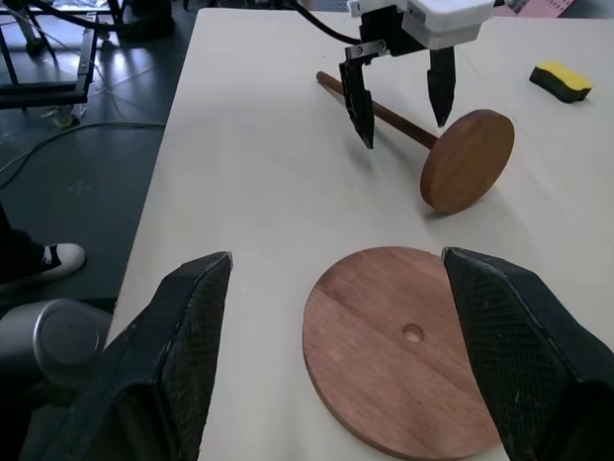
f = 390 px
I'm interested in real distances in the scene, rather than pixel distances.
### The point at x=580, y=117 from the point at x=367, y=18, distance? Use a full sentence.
Going straight from the point at x=580, y=117 to the point at x=367, y=18 covers 0.323m.

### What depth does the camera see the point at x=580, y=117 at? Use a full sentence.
From the lens, the point at x=580, y=117 is about 0.469m away.

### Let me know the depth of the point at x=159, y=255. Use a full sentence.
From the viewpoint of this photo, the point at x=159, y=255 is 0.282m away.

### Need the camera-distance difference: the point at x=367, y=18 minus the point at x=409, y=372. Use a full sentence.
Depth-wise, the point at x=367, y=18 exceeds the point at x=409, y=372 by 0.086m.

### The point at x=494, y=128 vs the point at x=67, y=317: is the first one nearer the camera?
yes

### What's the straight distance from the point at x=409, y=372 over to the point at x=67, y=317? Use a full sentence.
The direct distance between the point at x=409, y=372 and the point at x=67, y=317 works out to 0.324m.

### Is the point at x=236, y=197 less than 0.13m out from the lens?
no

